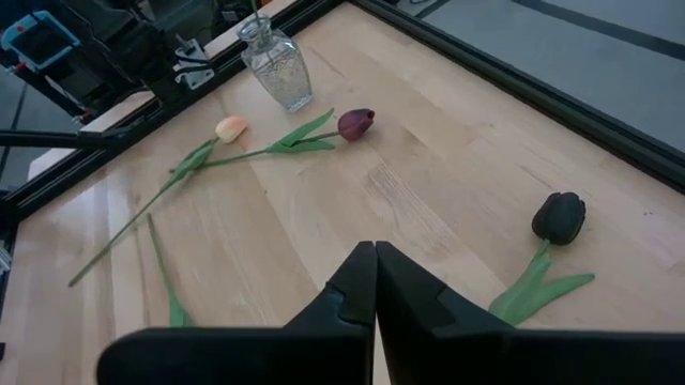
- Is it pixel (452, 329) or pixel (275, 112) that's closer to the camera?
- Pixel (452, 329).
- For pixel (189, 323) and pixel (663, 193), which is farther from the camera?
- Pixel (189, 323).
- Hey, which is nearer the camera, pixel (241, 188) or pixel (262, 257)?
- Pixel (262, 257).
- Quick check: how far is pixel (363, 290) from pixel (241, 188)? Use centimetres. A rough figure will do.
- Around 42 cm.
